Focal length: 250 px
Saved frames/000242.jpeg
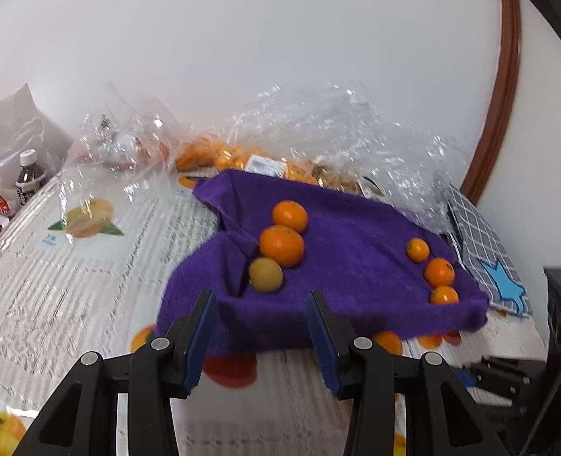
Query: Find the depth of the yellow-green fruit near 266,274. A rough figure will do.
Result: roughly 19 centimeters
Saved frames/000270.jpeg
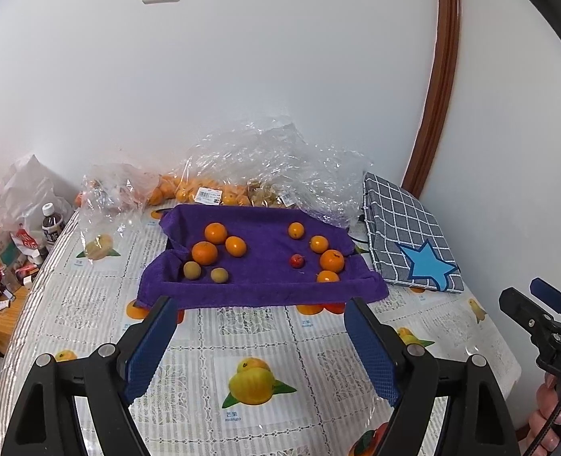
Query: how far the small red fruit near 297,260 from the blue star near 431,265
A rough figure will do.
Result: roughly 31 centimeters
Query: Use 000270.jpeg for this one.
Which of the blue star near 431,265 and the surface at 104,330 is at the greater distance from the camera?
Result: the blue star near 431,265
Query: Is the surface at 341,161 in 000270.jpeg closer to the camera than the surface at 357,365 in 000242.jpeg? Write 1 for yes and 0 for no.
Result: 0
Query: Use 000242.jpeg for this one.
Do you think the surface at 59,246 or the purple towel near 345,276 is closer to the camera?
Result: the surface at 59,246
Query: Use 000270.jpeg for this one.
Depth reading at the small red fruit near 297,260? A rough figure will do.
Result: roughly 41 centimeters
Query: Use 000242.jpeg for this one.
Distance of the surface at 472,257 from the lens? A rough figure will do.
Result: roughly 36 centimeters
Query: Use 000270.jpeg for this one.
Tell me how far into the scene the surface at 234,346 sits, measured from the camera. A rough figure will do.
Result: roughly 28 centimeters
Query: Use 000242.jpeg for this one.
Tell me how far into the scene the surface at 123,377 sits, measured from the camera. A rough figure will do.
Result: roughly 6 centimeters
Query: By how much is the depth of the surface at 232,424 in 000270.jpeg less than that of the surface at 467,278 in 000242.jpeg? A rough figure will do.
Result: 7 centimeters
